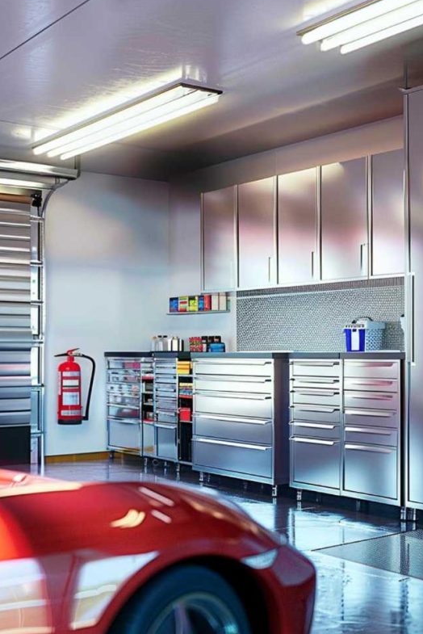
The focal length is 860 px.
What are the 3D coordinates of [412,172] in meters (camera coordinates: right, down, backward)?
(1.33, -0.95, -5.66)

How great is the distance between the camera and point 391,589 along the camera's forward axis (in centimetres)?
393

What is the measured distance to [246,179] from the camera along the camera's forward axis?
28.5 ft

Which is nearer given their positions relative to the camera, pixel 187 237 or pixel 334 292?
pixel 334 292

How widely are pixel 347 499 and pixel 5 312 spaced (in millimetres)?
4145

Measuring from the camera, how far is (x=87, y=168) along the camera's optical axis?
9.35m

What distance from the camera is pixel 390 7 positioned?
469 centimetres

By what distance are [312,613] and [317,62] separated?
448 centimetres

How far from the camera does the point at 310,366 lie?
6.55 m

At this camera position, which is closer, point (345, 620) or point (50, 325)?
point (345, 620)

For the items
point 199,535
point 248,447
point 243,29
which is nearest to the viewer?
point 199,535

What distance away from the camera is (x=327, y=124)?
743 cm

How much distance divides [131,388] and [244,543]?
6975 millimetres

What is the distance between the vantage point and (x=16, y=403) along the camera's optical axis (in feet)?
28.6

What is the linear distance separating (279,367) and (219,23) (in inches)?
109

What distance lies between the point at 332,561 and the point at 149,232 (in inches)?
236

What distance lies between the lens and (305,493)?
6.71 meters

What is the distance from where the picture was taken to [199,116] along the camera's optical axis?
738 cm

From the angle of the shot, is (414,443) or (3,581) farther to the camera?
(414,443)

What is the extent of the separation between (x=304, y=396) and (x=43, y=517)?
16.5ft

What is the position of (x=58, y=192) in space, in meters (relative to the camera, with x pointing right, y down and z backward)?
(-1.62, -1.32, -9.23)

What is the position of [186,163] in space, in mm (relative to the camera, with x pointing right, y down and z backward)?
(-260, -1628, -9205)

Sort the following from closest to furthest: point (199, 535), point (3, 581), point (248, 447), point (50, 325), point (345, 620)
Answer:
point (3, 581) < point (199, 535) < point (345, 620) < point (248, 447) < point (50, 325)
